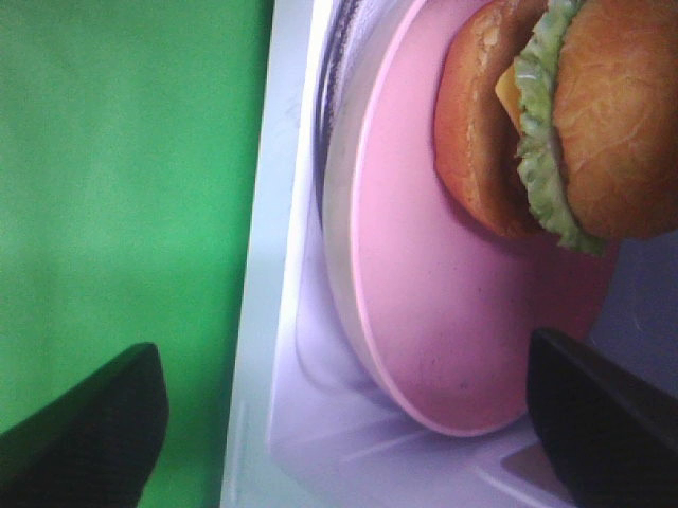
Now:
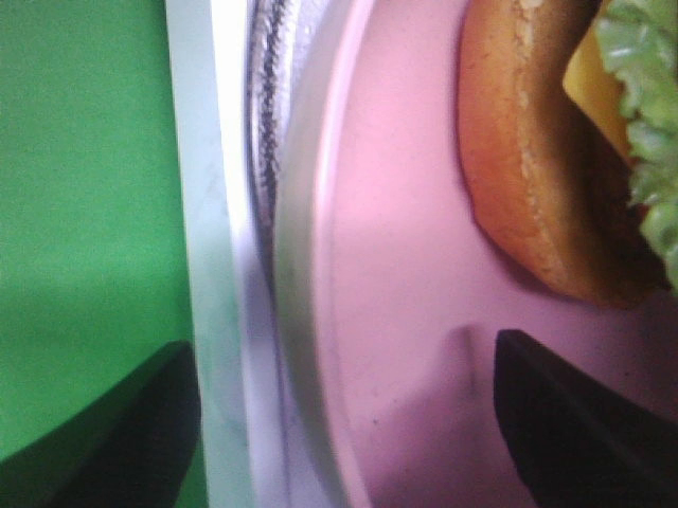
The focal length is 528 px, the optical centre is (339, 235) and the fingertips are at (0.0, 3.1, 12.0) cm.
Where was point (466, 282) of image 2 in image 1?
[426, 205]
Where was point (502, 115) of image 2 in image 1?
[462, 102]
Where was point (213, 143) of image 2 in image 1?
[297, 85]
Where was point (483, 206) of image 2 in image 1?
[441, 157]
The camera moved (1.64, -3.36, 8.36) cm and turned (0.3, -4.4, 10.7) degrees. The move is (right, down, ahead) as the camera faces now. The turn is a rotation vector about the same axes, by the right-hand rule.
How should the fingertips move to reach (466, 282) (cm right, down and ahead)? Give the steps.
Same point in image 1: (426, 205)
Lens distortion: small
Without the rotation = (426, 205) rotated by (-0.3, 4.4, -10.7) degrees = (461, 188)
Disparity in y = 188 - 282 = -94 px
Pixels from centre = 188 - 235 = -47 px
Depth = (focal length * move down - pixels from centre * move ahead) / disparity = (528 * (-3.36) - (-47) * 8.36) / (-94) = (-1774.08 - (-392.92)) / (-94) = -1381.16 / (-94) = 14.7 cm
Right of the camera = (x - centre x) * depth / focal length = (466 - 339) * 14.7 / 528 = 3.5 cm
Down from the camera = (y - centre y) * depth / focal length = (282 - 235) * 14.7 / 528 = 1.3 cm
From the fingertips = (right, down, depth) - fingertips = (3.5, 1.3, 14.7) - (0.0, 3.1, 12.0) = (3.5, -1.8, 2.7) cm
Would closing now pinch that exact spot? no
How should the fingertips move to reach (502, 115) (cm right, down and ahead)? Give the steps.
Same point in image 1: (462, 102)
Lens distortion: small
Without the rotation = (462, 102) rotated by (-0.3, 4.4, -10.7) degrees = (478, 78)
Disparity in y = 78 - 115 = -37 px
Pixels from centre = 78 - 235 = -157 px
Depth = (focal length * move down - pixels from centre * move ahead) / disparity = (528 * (-3.36) - (-157) * 8.36) / (-37) = (-1774.08 - (-1312.52)) / (-37) = -461.56 / (-37) = 12.5 cm
Right of the camera = (x - centre x) * depth / focal length = (502 - 339) * 12.5 / 528 = 3.9 cm
Down from the camera = (y - centre y) * depth / focal length = (115 - 235) * 12.5 / 528 = -2.8 cm
From the fingertips = (right, down, depth) - fingertips = (3.9, -2.8, 12.5) - (0.0, 3.1, 12.0) = (3.9, -5.9, 0.5) cm
Would closing now pinch that exact spot? no
